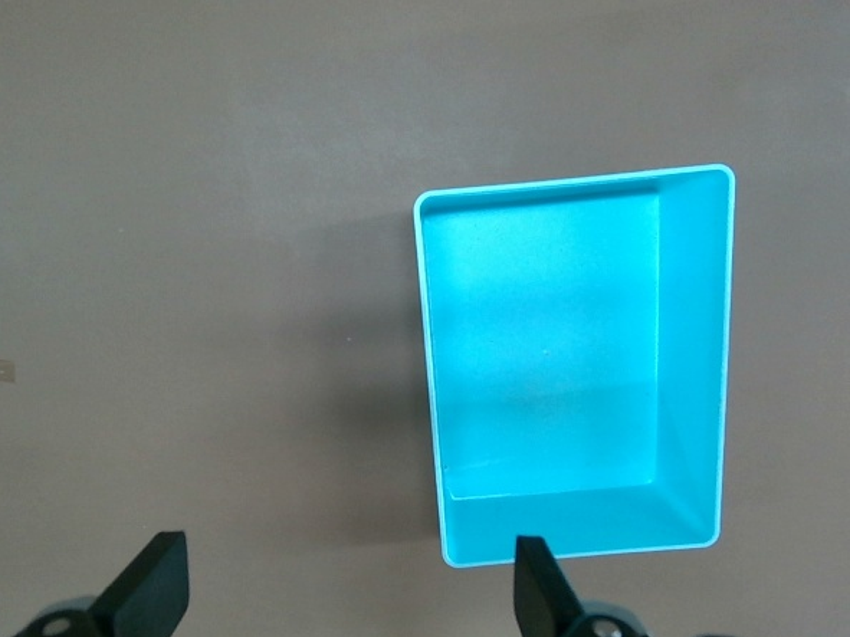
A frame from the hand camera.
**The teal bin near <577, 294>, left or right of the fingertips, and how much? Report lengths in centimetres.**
right 19.0 cm

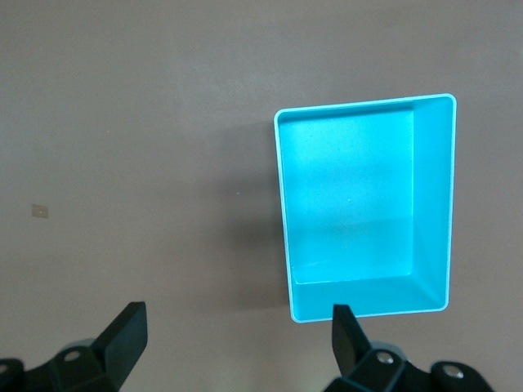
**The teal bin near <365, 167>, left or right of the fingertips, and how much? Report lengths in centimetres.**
right 18.6 cm

